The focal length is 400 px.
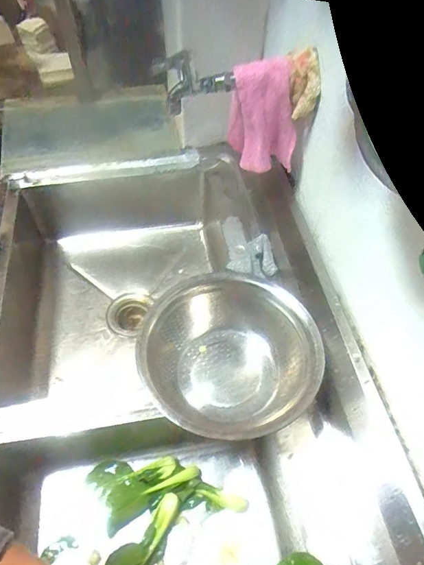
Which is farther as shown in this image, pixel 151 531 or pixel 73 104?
pixel 73 104

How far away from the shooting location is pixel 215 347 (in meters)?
0.659

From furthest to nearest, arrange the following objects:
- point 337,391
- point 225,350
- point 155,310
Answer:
point 225,350 > point 155,310 > point 337,391

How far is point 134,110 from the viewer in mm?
1038

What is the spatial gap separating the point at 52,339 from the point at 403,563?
0.763 m

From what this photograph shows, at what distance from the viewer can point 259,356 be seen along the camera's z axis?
641mm

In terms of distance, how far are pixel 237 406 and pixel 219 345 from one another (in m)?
0.102

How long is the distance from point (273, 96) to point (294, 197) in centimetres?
17.3

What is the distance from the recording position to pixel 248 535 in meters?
0.672

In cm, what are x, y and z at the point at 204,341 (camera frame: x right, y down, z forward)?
(-1.2, 9.7, 66.0)

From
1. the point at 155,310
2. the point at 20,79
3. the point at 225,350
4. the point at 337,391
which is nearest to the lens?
the point at 337,391

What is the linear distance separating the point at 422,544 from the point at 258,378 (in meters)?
0.286

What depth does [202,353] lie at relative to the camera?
2.145 feet

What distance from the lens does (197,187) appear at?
3.289ft

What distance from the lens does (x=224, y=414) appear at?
60.3 centimetres

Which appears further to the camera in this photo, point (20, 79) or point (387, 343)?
point (20, 79)

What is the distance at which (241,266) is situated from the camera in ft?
2.469

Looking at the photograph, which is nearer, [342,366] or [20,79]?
[342,366]

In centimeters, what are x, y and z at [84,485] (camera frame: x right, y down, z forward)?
(-23.7, 38.0, 74.9)

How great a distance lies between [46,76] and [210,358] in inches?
34.38

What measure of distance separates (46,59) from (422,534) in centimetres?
115.0

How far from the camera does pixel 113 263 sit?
99.3 cm

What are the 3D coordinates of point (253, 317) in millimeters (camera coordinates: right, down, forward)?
(67, 56, 647)
